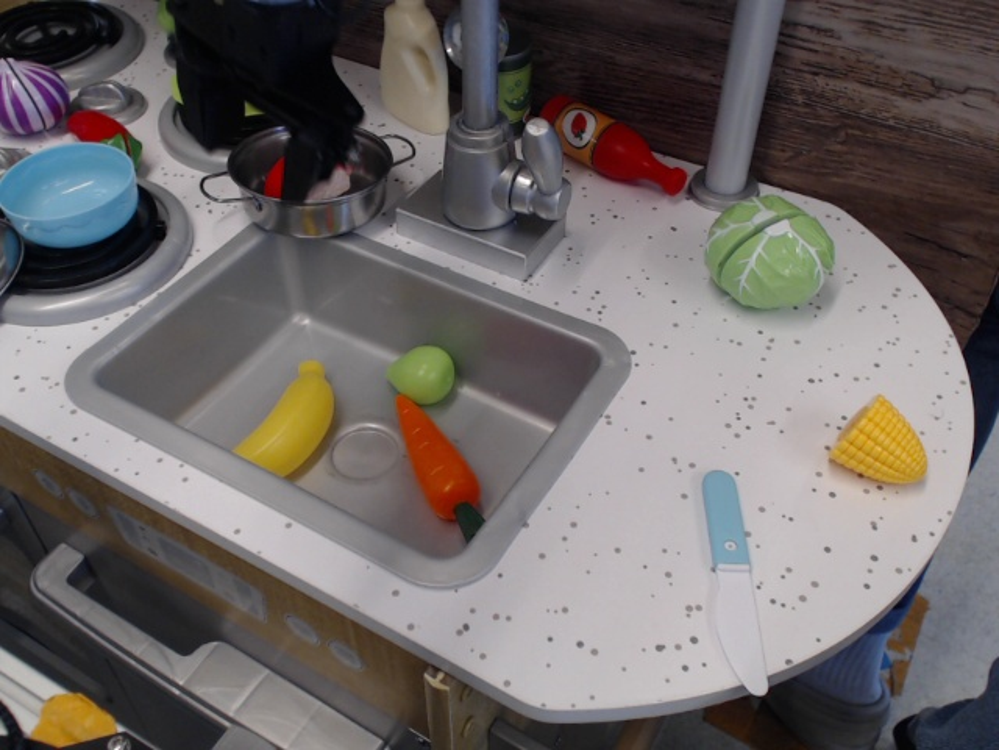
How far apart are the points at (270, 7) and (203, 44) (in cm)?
6.4
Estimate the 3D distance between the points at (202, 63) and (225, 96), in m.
0.030
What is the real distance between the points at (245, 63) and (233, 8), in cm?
2.4
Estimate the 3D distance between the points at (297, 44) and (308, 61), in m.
0.013
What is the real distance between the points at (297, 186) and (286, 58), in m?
0.059
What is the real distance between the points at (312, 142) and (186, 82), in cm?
7.1
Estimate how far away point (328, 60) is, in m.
0.412
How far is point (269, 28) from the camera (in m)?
0.377
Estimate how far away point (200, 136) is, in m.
0.452
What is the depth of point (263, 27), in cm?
37.9
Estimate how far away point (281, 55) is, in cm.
39.1
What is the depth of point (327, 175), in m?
0.454
